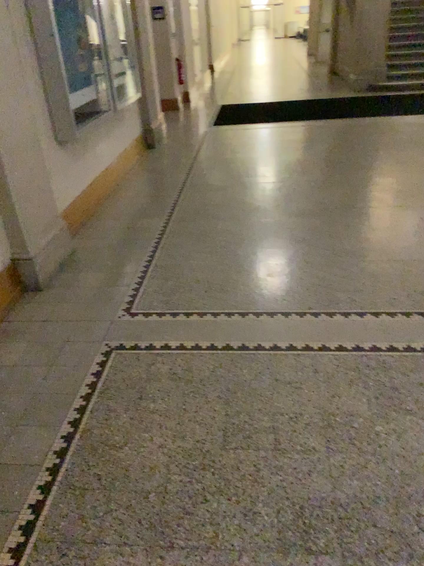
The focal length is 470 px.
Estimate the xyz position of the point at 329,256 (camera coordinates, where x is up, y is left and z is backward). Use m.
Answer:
(0.14, -0.82, -3.25)

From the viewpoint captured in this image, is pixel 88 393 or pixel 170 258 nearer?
pixel 88 393

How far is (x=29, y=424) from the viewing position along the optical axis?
6.60ft

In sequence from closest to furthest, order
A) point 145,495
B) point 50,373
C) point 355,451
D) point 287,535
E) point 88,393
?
point 287,535 < point 145,495 < point 355,451 < point 88,393 < point 50,373

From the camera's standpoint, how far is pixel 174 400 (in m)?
2.10

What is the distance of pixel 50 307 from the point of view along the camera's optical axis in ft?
9.40

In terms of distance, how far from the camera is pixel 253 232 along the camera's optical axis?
3686mm

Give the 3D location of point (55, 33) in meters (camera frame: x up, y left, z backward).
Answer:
(1.88, 1.20, -3.61)

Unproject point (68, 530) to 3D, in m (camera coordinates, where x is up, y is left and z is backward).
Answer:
(-0.86, 0.48, -1.58)

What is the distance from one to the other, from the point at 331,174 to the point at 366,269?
200cm

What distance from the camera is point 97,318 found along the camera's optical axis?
8.91 ft

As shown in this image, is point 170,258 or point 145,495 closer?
point 145,495

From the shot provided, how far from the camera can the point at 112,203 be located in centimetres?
444

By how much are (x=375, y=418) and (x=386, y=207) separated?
8.21ft

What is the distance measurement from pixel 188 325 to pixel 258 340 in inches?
16.4

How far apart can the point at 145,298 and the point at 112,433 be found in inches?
42.6

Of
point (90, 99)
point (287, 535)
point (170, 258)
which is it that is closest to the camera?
point (287, 535)

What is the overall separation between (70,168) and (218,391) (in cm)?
280

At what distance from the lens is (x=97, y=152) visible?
469 cm

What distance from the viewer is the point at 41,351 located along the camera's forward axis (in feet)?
8.09

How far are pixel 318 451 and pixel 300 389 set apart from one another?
1.15ft

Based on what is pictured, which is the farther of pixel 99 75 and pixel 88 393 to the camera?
pixel 99 75

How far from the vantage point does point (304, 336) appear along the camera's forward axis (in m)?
2.45
